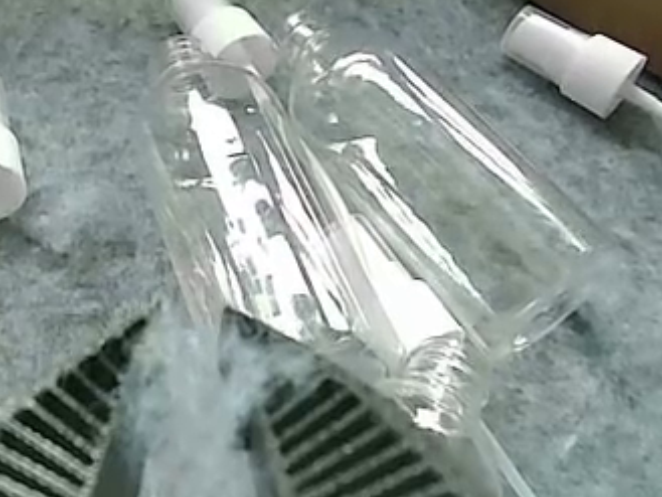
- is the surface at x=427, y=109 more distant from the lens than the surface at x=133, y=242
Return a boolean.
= True
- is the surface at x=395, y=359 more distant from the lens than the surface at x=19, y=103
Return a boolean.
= False
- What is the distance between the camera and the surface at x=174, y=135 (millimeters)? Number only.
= 258
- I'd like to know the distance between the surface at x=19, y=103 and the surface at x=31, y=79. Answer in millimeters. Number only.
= 11
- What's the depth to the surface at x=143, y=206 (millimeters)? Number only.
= 245
